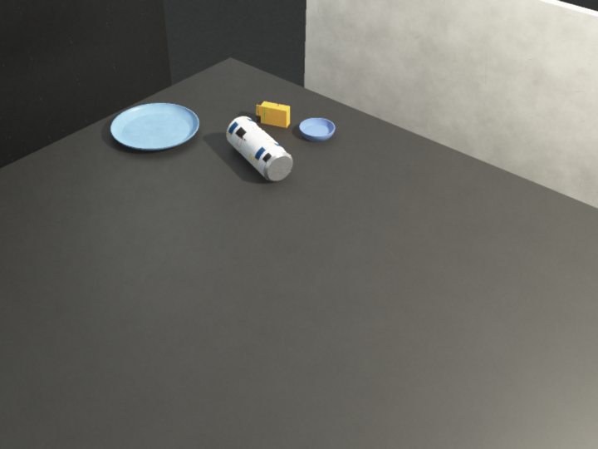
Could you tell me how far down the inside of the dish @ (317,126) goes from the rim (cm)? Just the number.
1.1
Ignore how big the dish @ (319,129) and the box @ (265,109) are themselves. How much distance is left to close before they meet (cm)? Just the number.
2.6
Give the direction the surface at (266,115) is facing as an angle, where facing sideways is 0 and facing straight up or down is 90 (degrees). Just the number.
0
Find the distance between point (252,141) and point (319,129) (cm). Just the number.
16.5
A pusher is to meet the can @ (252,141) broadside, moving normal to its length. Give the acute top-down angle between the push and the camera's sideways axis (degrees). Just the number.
33
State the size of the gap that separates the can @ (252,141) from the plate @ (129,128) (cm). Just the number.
6.0
